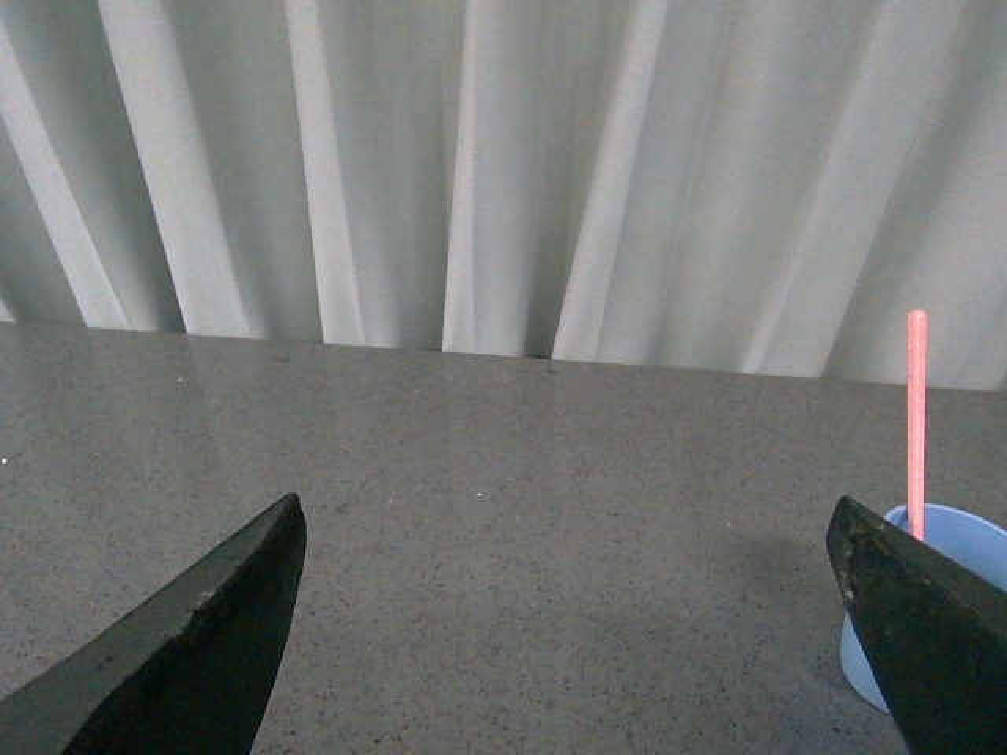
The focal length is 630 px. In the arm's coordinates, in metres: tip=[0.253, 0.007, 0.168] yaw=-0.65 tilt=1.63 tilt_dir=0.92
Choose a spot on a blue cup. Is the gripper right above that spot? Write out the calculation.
Blue cup: pixel (966, 538)
Spot straight below the gripper: below the image
Error right in the image ~ 0.248 m
Error up in the image ~ 0.184 m
Image right, in the arm's axes = (cos(yaw), sin(yaw)) = (cos(-0.65), sin(-0.65)) = (0.796, -0.605)
Image up, in the arm's axes = (-sin(yaw), cos(yaw)) = (0.605, 0.796)
Move = error right * image right + error up * image up = 0.248 * (0.796, -0.605) + 0.184 * (0.605, 0.796) = (0.309, -0.004) m
Target = tip + move = (0.253, 0.007) + (0.309, -0.004) = (0.562, 0.003) m
Length of the move = sqrt(0.309**2 + (-0.004)**2) = 0.309 m
Lined up (within 0.02 m)? 0.309 >= 0.02, so no
